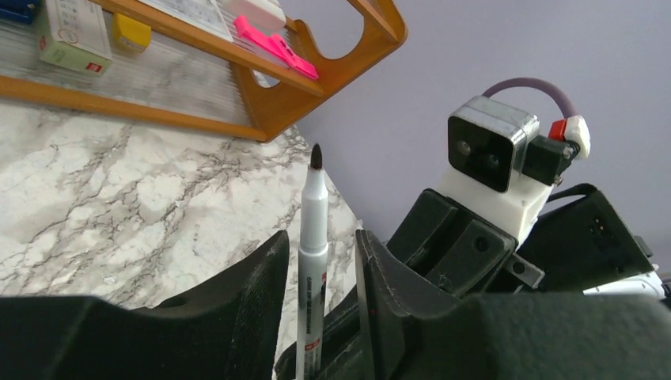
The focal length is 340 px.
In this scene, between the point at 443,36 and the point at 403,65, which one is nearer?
the point at 443,36

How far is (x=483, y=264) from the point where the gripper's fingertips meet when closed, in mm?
80

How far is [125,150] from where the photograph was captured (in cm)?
39.9

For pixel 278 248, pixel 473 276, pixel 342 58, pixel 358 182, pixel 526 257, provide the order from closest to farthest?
1. pixel 278 248
2. pixel 473 276
3. pixel 526 257
4. pixel 342 58
5. pixel 358 182

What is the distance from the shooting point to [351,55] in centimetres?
50.8

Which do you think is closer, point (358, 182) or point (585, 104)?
point (585, 104)

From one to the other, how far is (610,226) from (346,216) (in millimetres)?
557

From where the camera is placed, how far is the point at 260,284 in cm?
9.2

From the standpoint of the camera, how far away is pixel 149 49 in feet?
1.625

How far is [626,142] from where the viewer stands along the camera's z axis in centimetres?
58.5

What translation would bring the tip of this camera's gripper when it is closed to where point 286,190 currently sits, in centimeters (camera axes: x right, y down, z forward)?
(-8.6, -2.5, 46.8)

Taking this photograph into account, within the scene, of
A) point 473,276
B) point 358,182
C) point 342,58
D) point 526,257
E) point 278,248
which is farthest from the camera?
point 358,182

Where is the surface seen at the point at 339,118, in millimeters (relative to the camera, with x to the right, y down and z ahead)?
(1, -167, 754)

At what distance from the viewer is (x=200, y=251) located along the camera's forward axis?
0.420 metres

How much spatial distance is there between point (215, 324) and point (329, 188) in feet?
2.248

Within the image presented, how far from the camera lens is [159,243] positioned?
0.382 meters

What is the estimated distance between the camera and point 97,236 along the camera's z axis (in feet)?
1.096

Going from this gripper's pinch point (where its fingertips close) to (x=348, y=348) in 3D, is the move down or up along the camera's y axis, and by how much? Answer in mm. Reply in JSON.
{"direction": "down", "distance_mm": 51}

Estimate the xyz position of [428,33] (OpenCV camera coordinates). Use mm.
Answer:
(166, -298, 633)

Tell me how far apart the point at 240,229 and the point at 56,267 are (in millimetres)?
219

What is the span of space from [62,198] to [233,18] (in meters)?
0.269

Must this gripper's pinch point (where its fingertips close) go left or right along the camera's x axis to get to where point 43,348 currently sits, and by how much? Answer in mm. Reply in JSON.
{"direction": "left", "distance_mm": 19}

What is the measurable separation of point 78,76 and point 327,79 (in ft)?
1.042

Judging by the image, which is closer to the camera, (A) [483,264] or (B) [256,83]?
(A) [483,264]

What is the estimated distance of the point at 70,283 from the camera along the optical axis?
30.0 centimetres

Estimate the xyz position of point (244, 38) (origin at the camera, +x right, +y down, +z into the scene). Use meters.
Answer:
(-0.115, -0.190, 0.416)

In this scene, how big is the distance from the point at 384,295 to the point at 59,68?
0.462 metres
